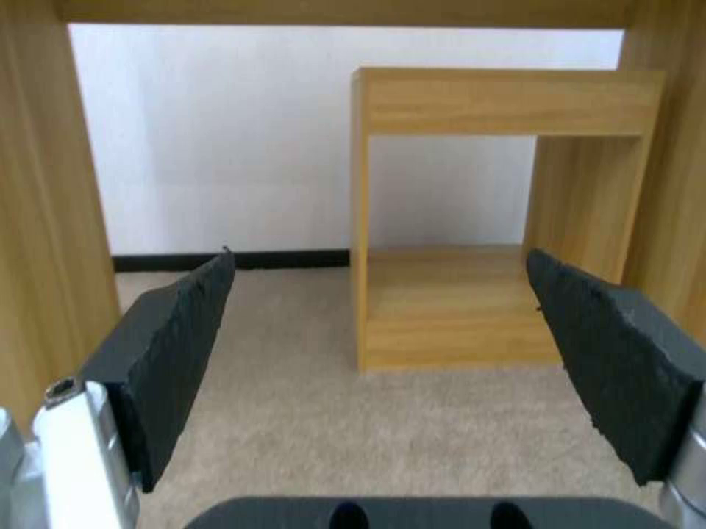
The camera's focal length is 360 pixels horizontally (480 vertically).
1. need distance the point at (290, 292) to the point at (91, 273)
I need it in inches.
distance from the point at (290, 292) to the point at (91, 273) is roughly 20.9 in
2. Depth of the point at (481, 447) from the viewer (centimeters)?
The distance from the camera to the point at (481, 447) is 66.5 cm.
